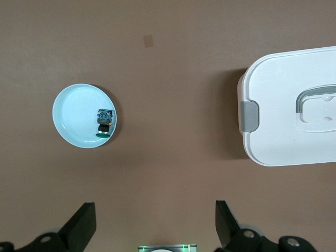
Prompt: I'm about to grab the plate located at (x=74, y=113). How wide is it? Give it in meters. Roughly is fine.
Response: 0.19

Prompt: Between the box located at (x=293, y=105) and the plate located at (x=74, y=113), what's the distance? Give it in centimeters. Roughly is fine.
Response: 56

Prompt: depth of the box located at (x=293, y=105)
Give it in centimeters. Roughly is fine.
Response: 41

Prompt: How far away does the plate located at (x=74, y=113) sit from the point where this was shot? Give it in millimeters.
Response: 590

